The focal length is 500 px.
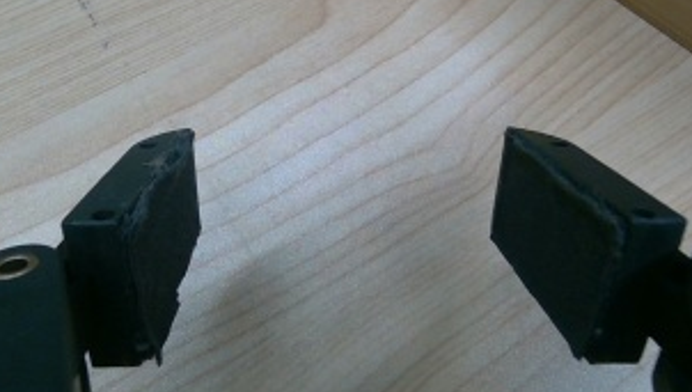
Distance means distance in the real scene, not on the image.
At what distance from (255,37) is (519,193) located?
9.5 cm

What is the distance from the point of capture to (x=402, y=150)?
0.133 metres

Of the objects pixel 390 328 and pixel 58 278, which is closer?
pixel 58 278

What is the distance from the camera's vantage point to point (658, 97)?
0.144 m

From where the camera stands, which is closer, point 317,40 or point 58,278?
point 58,278

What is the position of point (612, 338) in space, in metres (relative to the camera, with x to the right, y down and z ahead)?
(0.039, 0.021, 0.076)

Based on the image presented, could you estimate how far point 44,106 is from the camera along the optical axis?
13.6 centimetres

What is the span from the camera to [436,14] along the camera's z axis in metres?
0.157

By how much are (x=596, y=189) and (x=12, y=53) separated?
162 millimetres

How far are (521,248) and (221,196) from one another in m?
0.072

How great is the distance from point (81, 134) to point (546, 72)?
0.134m

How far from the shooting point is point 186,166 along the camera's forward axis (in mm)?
91

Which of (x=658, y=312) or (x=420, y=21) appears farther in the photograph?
(x=420, y=21)

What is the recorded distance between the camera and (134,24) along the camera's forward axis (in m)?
0.152

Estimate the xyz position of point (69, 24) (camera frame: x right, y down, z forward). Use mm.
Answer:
(-88, -55, 151)

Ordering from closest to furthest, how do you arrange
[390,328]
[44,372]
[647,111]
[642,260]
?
[44,372] < [642,260] < [390,328] < [647,111]

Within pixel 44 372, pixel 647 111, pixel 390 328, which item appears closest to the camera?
pixel 44 372

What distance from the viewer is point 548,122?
0.139m

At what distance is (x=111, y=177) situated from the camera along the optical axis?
0.078 metres

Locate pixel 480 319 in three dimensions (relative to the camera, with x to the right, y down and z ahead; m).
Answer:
(0.030, 0.027, 0.113)

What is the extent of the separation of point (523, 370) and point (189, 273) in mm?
77

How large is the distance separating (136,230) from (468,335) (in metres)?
0.075

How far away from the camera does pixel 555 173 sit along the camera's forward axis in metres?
0.083
